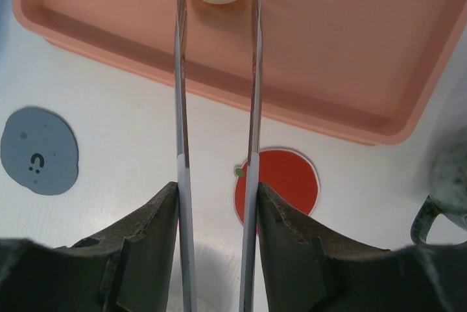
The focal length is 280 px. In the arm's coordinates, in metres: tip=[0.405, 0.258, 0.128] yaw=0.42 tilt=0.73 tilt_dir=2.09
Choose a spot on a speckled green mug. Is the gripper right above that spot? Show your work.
Speckled green mug: at (460, 179)
Spot straight below the gripper: (230, 152)
Error right in the picture ≈ 0.169 m
Error up in the picture ≈ -0.007 m
Picture right, in the arm's axes = (cos(yaw), sin(yaw)) = (cos(0.42), sin(0.42)) = (0.913, 0.408)
Picture up, in the arm's axes = (-sin(yaw), cos(yaw)) = (-0.408, 0.913)
Move = error right × picture right + error up × picture up = 0.169 × (0.913, 0.408) + (-0.007) × (-0.408, 0.913) = (0.157, 0.063) m
Target = tip + move = (0.405, 0.258) + (0.157, 0.063) = (0.562, 0.321) m
Distance to move = √(0.157² + 0.063²) = 0.169 m
Lined up (within 0.02 m)? 0.169 ≥ 0.02, so no
